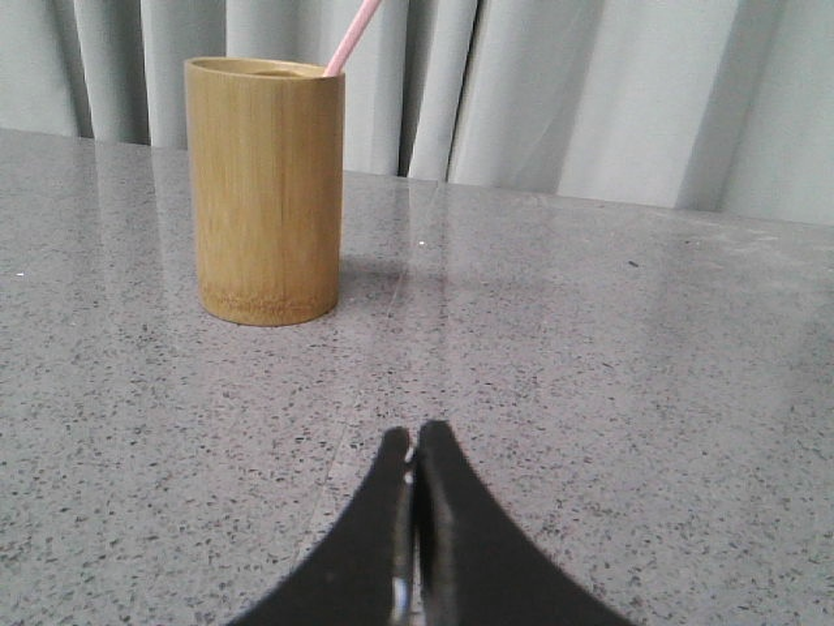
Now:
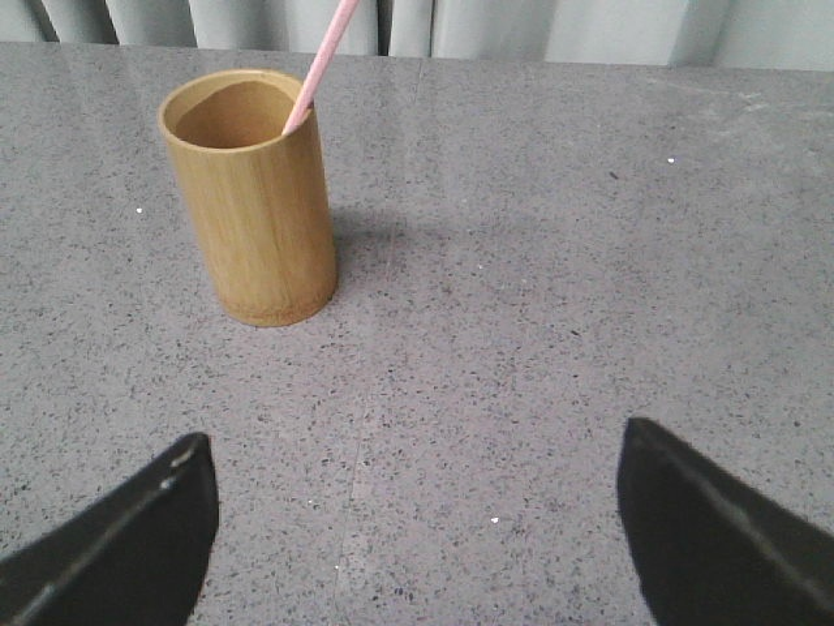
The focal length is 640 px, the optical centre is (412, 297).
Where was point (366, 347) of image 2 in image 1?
[364, 351]
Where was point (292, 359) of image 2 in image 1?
[275, 351]
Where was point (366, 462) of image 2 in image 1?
[352, 445]
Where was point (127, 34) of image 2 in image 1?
[159, 140]
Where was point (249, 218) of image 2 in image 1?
[258, 162]
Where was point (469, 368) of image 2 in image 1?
[484, 379]
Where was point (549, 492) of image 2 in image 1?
[588, 496]
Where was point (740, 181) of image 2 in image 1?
[765, 280]
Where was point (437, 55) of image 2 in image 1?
[452, 181]
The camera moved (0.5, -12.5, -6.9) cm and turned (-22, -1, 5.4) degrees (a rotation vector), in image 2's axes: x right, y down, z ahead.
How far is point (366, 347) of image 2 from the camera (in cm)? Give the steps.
Match in image 1: (364, 351)
Lens distortion: small
Corrected for the turn = (364, 351) rotated by (22, 1, -5.4) degrees = (367, 104)
Disparity in y = 104 - 347 = -243 px
Pixels from centre = 104 - 297 = -193 px
Depth = (focal length * move down - pixels from centre * move ahead) / disparity = (640 * (-12.5) - (-193) * (-6.9)) / (-243) = (-8000 - 1331.7) / (-243) = -9331.7 / (-243) = 38.4 cm
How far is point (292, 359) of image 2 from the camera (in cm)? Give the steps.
Match in image 1: (275, 351)
Lens distortion: small
Corrected for the turn = (275, 351) rotated by (22, 1, -5.4) degrees = (276, 113)
Disparity in y = 113 - 359 = -246 px
Pixels from centre = 113 - 297 = -184 px
Depth = (focal length * move down - pixels from centre * move ahead) / disparity = (640 * (-12.5) - (-184) * (-6.9)) / (-246) = (-8000 - 1269.6) / (-246) = -9269.6 / (-246) = 37.7 cm
